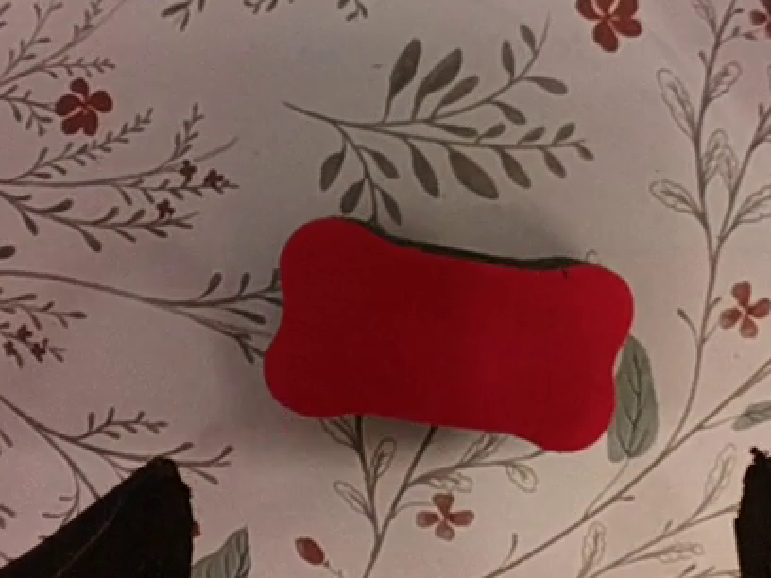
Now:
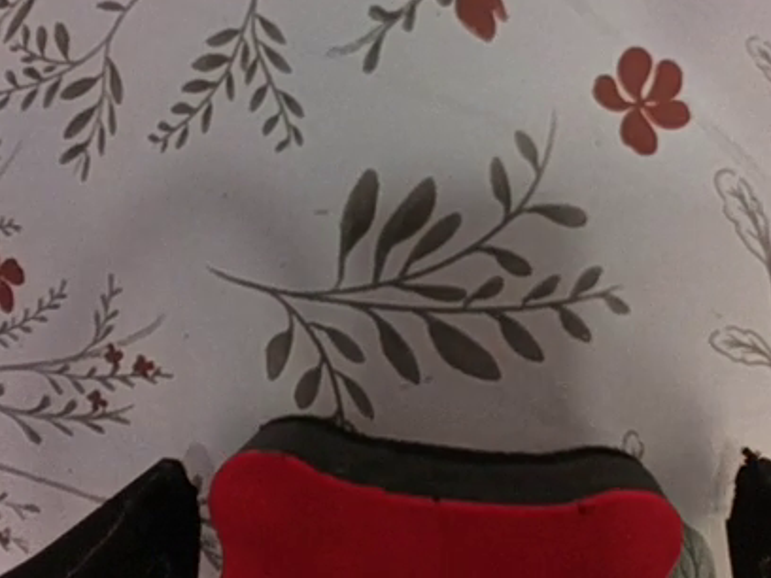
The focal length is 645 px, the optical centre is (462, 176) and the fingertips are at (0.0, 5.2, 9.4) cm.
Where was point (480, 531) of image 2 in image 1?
[492, 285]
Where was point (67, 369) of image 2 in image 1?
[140, 182]
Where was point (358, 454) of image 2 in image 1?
[392, 241]
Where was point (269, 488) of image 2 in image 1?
[331, 246]
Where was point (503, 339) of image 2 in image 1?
[502, 168]
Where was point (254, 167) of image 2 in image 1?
[328, 30]
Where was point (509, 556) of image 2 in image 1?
[511, 308]
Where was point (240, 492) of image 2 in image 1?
[308, 251]
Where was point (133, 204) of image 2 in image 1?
[223, 51]
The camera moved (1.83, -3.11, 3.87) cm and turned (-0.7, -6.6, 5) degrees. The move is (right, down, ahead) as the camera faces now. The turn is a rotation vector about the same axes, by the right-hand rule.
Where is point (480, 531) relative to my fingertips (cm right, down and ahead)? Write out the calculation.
Match in image 1: (492, 285)
Lens distortion: too large to triangulate
Estimated depth ≈ 8.0 cm
Right of the camera ≈ 0.3 cm
Down from the camera ≈ 4.9 cm
From the fingertips = (right, down, depth) - fingertips = (0.3, 4.9, 8.0) - (0.0, 5.2, 9.4) = (0.3, -0.3, -1.4) cm
Would the fingertips close on that exact spot? yes
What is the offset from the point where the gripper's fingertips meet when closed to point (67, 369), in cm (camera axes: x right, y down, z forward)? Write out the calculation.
Match in image 1: (140, 182)
Lens distortion: too large to triangulate
Estimated depth ≈ 10.3 cm
Right of the camera ≈ -7.5 cm
Down from the camera ≈ 3.7 cm
From the fingertips = (right, down, depth) - fingertips = (-7.5, 3.7, 10.3) - (0.0, 5.2, 9.4) = (-7.5, -1.5, 0.9) cm
Would the fingertips close on that exact spot? no
